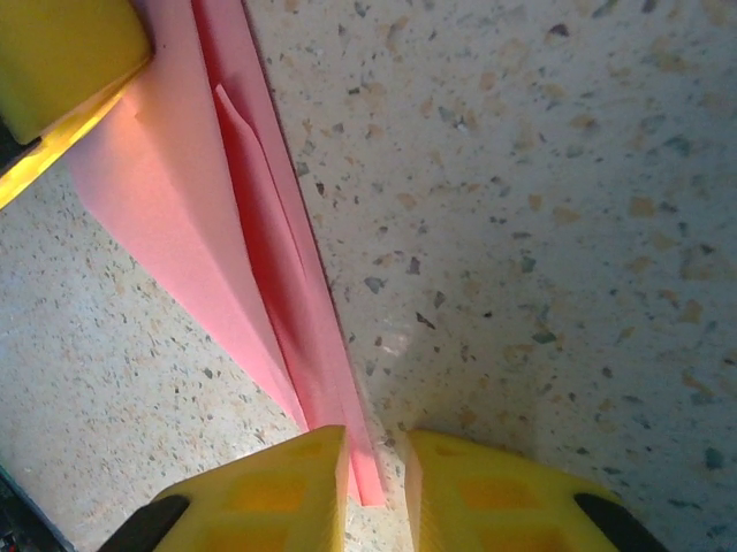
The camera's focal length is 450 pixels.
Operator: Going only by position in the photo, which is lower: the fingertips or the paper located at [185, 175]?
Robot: The fingertips are lower in the photo.
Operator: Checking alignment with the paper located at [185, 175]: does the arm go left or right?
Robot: The answer is left.
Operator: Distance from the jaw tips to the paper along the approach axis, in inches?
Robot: About 1.7 inches.
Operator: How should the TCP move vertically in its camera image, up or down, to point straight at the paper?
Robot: Move the hand up.
